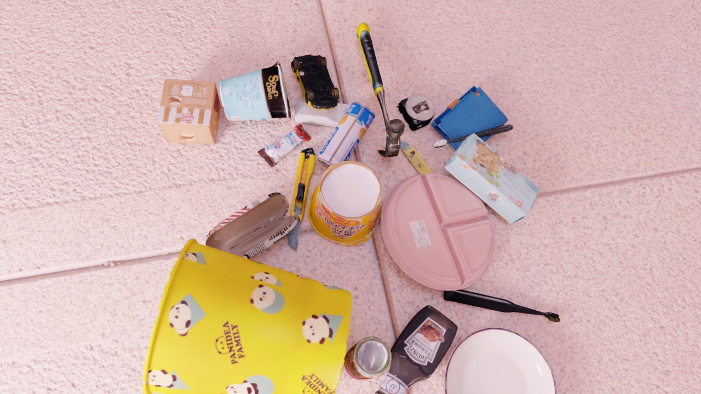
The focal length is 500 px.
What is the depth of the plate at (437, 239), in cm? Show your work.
Endpoints: (437, 174), (437, 290)
Actual size: about 21.2 cm
Size in the image = 290 - 174 = 116 px
Distance = focal length * actual size / size in the image = 500 * 21.2 / 116 = 91.4 cm
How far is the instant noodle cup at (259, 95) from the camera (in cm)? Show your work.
Endpoints: (221, 104), (286, 89)
Actual size: about 12.8 cm
Size in the image = sqrt((286 - 221)^2 + (104 - 89)^2) = 67 px
Distance = focal length * actual size / size in the image = 500 * 12.8 / 67 = 95.5 cm
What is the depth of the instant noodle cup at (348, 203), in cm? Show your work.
Endpoints: (344, 161), (344, 245)
Actual size: about 15.1 cm
Size in the image = 245 - 161 = 84 px
Distance = focal length * actual size / size in the image = 500 * 15.1 / 84 = 89.9 cm
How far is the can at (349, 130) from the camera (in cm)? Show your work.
Endpoints: (365, 106), (327, 166)
Actual size: about 13.8 cm
Size in the image = sqrt((365 - 327)^2 + (166 - 106)^2) = 71 px
Distance = focal length * actual size / size in the image = 500 * 13.8 / 71 = 97.2 cm
